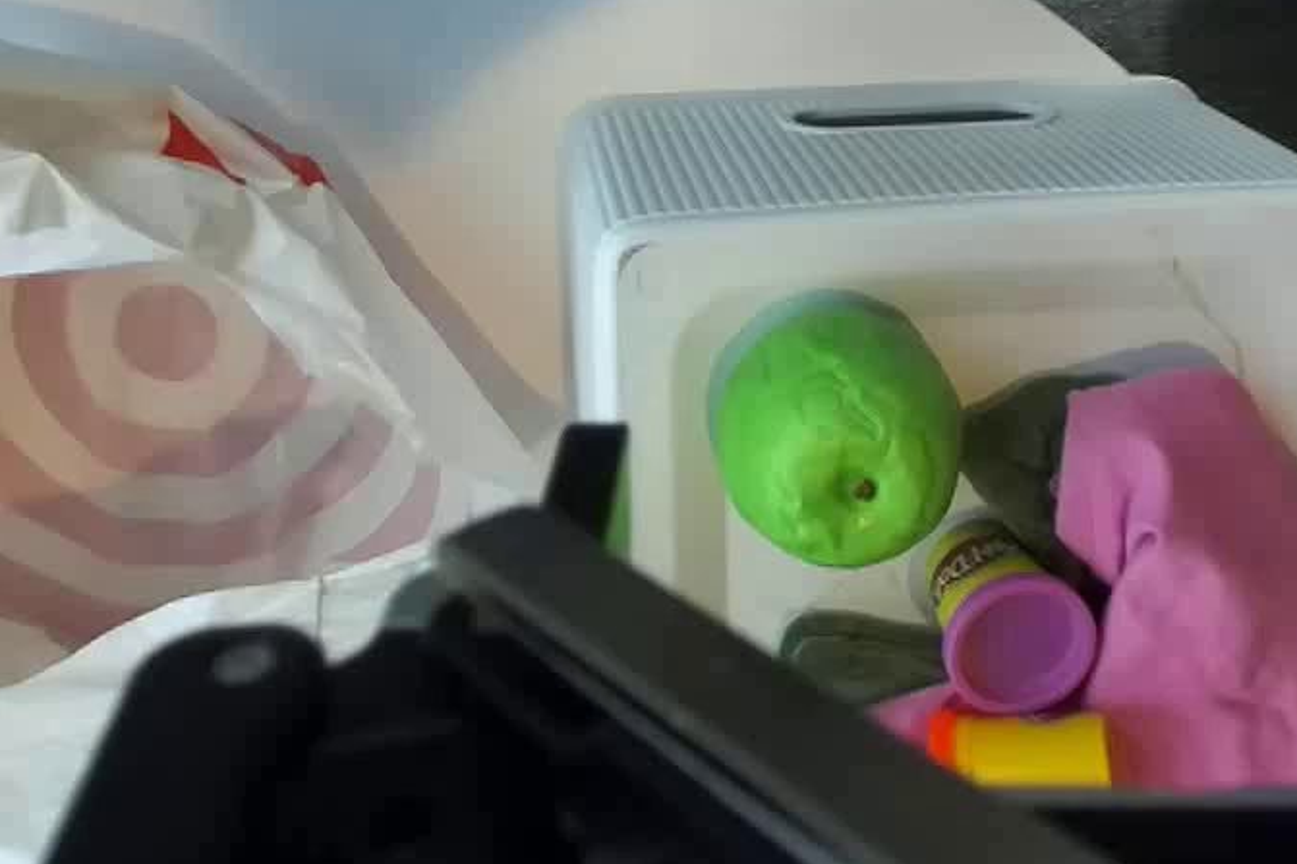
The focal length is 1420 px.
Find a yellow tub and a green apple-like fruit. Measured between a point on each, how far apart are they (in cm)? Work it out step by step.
Yellow tub: pixel (1040, 752), depth ≈ 45.5 cm
Green apple-like fruit: pixel (837, 428), depth ≈ 41.7 cm
Difference in the image plane ≈ 12.8 cm
Depth difference = 45.5 - 41.7 = 3.8 cm
Distance = √(difference in the image plane² + depth difference²) = √(12.8² + 3.8²) = 13.4 cm
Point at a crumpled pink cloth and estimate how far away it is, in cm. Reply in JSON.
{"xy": [1224, 602], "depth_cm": 44.3}
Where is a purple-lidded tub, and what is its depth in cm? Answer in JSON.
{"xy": [1017, 644], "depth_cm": 46.2}
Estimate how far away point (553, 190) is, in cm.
60.4
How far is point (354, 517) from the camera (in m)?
0.638
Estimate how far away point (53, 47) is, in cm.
56.2
